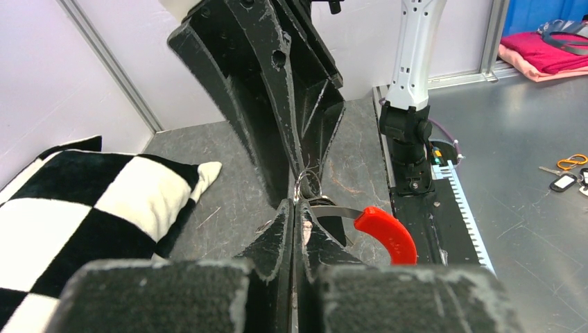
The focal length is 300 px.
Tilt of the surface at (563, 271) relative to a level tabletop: 0°
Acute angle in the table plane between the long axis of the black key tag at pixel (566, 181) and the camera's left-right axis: 28°
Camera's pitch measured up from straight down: 48°
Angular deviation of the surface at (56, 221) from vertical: 65°
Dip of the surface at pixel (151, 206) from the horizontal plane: 68°
